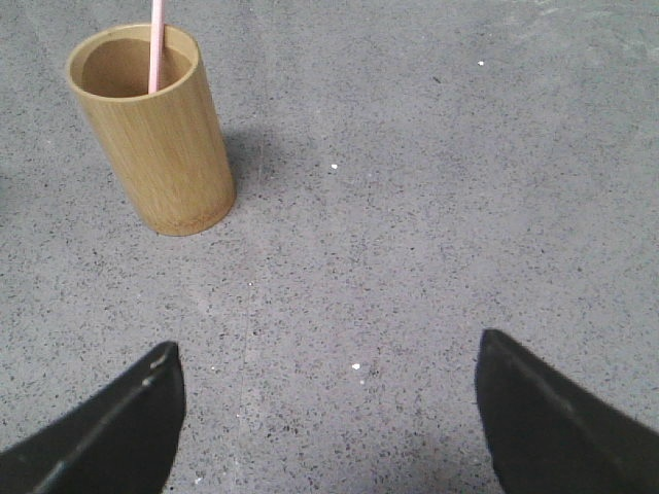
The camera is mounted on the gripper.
the pale pink chopstick or the yellow-brown bamboo holder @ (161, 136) closer to fingers
=> the yellow-brown bamboo holder
